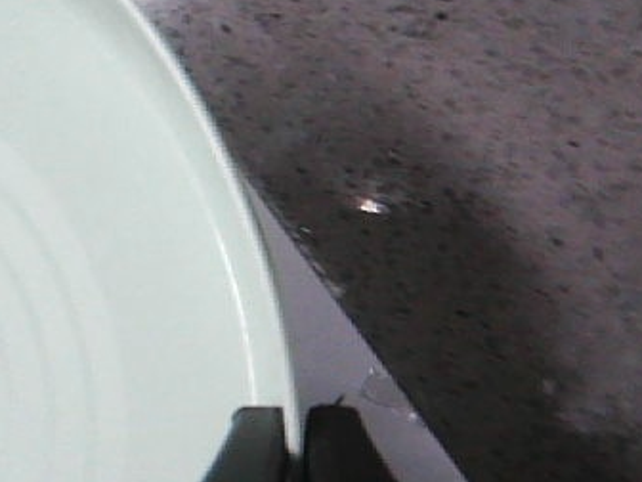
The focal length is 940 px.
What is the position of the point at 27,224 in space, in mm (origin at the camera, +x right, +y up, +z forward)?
(-44, 2, 140)

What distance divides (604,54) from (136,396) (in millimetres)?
141

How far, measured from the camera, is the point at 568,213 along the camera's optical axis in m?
0.214

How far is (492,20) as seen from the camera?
0.232 m

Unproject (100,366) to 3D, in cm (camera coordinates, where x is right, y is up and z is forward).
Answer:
(-3.2, -1.8, 13.6)

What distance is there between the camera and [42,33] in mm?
139

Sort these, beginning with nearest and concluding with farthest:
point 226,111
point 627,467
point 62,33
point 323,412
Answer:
1. point 323,412
2. point 62,33
3. point 627,467
4. point 226,111

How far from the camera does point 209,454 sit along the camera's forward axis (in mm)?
130

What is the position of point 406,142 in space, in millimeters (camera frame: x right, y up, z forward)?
(21, 24, 232)

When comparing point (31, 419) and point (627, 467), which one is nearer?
point (31, 419)

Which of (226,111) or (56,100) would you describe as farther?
(226,111)

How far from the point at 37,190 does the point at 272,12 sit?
0.131 m

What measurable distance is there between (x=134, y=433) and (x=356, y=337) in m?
0.094

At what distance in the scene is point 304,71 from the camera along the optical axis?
0.247m

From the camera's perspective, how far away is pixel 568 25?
22.4 cm

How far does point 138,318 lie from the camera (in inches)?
5.30

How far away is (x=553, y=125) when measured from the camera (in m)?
0.220

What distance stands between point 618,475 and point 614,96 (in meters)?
0.084

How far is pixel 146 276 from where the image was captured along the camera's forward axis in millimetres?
134

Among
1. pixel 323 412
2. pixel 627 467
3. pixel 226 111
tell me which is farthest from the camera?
pixel 226 111

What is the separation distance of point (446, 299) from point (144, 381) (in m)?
0.102

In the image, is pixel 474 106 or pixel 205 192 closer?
pixel 205 192

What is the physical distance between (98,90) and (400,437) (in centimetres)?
11.2
